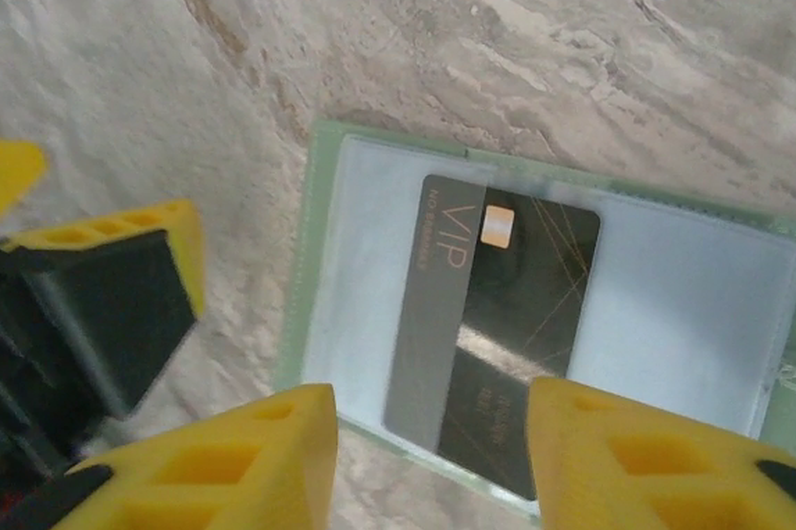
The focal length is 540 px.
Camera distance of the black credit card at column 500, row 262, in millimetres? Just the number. 165
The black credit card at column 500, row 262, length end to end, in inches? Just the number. 4
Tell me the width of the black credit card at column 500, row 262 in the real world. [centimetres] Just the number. 6
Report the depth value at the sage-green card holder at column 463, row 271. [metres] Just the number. 0.17
